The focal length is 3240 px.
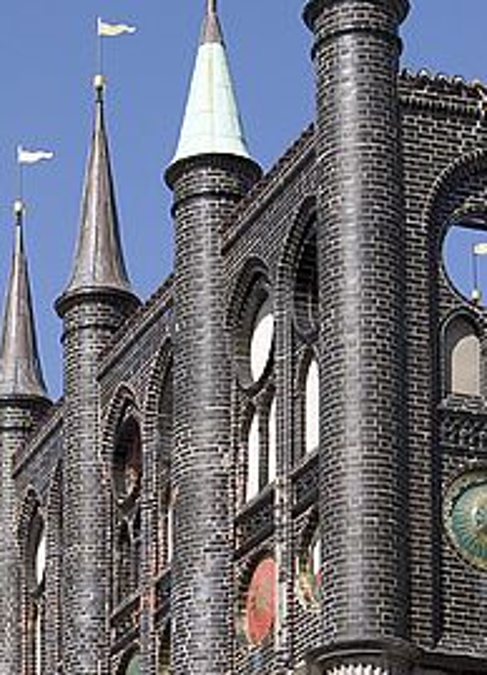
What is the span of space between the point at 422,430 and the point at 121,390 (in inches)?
349

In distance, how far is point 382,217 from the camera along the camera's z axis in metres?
35.3

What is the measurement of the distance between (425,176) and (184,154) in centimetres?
504

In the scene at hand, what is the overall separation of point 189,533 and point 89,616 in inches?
188

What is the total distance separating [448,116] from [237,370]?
4.54 meters

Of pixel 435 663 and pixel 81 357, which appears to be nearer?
pixel 435 663

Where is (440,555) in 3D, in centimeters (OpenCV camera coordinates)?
(212, 235, 3489)

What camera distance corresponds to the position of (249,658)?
37.3m

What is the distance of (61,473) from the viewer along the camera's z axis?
45851 millimetres

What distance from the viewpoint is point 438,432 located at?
3546 cm

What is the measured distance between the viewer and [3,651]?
4763cm

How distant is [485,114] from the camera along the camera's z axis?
36.5 m

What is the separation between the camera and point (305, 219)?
121 ft

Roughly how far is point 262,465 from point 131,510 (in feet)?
17.1

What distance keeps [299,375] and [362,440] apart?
104 inches

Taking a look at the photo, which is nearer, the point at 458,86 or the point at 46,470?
the point at 458,86

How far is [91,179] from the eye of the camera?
152ft

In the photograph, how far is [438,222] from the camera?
36.1 m

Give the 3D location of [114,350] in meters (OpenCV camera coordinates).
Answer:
(-1.76, 0.17, 43.95)

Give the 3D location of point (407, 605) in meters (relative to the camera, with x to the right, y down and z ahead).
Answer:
(1.74, 2.85, 34.33)

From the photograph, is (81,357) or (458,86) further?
(81,357)
